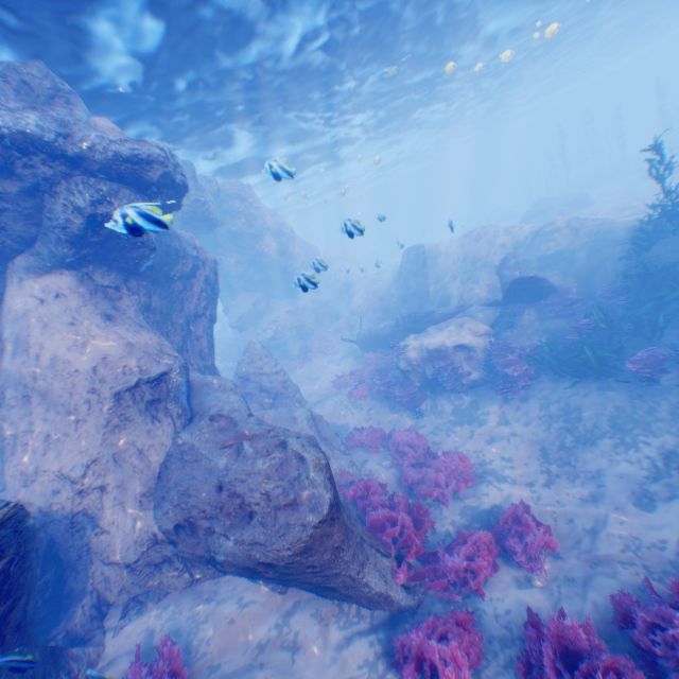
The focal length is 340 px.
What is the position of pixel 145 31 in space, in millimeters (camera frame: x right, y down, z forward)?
(-4972, -7915, 8719)

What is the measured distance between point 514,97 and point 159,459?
5035cm

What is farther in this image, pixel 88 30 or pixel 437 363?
pixel 437 363

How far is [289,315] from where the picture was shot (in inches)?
969

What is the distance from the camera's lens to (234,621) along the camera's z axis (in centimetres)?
621

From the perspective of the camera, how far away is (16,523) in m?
4.39

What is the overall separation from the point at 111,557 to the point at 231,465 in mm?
3119

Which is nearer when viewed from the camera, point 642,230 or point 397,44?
point 642,230

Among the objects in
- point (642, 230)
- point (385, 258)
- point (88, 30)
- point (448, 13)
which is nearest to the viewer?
point (88, 30)

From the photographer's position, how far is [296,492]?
20.4ft

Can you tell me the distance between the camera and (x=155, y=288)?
10.7 m

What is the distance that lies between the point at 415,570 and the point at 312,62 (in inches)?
677

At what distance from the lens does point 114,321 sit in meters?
8.65

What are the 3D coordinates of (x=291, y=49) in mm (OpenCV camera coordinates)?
(-1724, -10363, 12125)

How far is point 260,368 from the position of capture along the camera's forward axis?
1538 centimetres

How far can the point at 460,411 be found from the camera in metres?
13.1

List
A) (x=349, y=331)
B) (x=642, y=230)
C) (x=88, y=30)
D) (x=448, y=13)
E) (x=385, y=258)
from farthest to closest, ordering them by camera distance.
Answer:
1. (x=385, y=258)
2. (x=349, y=331)
3. (x=448, y=13)
4. (x=642, y=230)
5. (x=88, y=30)

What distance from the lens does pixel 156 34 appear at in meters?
8.95

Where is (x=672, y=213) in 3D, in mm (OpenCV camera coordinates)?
(11527, -4357, 11766)

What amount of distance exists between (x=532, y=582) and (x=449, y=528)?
193cm

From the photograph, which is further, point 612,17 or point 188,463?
point 612,17

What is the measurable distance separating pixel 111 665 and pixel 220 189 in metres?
22.6

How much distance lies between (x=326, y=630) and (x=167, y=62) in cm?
1472
